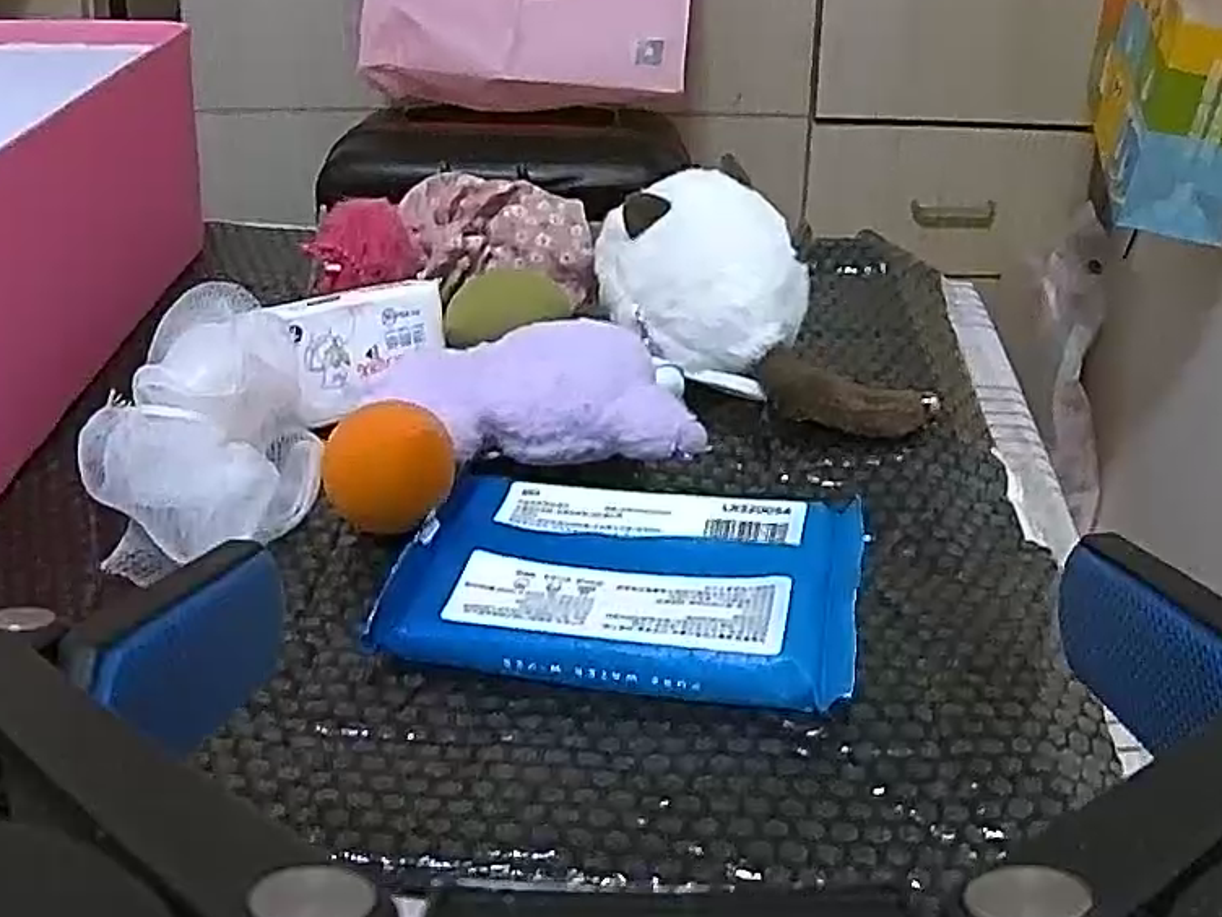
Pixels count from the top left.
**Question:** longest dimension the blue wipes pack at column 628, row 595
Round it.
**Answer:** Along its longest axis, the blue wipes pack at column 628, row 595 measures 5 inches.

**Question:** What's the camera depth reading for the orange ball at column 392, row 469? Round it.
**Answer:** The orange ball at column 392, row 469 has a depth from the camera of 14 inches.

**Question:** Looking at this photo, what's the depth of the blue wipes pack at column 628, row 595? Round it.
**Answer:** From where the picture was taken, the blue wipes pack at column 628, row 595 is about 13 inches away.

